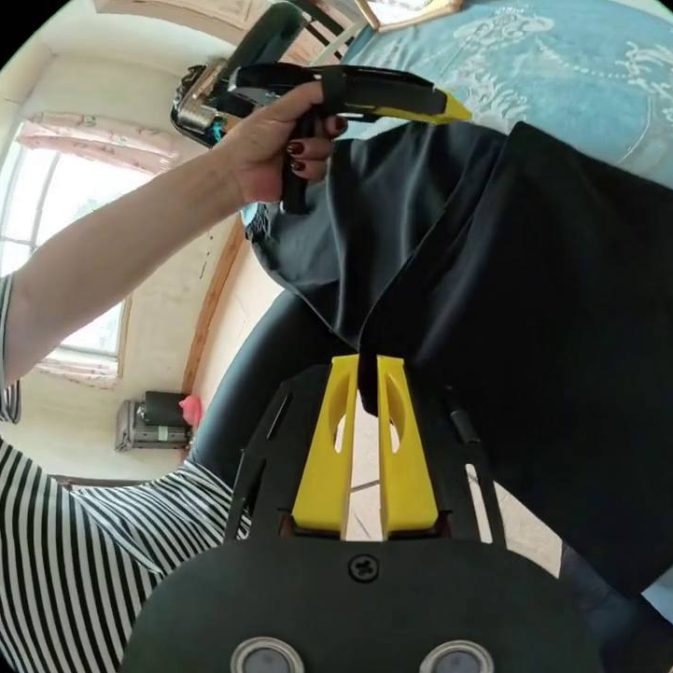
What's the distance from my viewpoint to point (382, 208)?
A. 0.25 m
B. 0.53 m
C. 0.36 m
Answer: C
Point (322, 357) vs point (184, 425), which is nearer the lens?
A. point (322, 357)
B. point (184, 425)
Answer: A
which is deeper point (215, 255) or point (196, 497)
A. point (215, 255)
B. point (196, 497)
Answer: A
